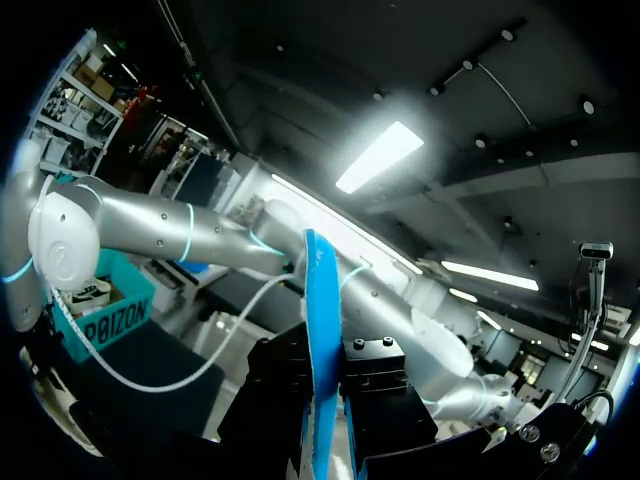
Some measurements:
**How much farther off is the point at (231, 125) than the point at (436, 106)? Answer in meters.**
2.44

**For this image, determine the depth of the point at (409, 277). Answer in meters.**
5.22

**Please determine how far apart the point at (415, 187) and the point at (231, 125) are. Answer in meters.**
4.30

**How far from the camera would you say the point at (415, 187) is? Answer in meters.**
3.20

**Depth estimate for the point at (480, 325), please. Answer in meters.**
5.07

